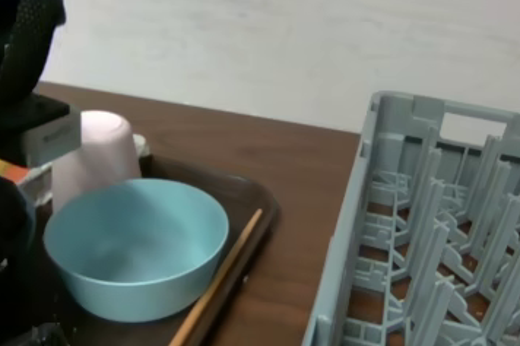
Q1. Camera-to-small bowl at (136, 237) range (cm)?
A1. Approximately 37cm.

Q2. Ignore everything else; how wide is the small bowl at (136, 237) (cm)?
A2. 11cm or so.

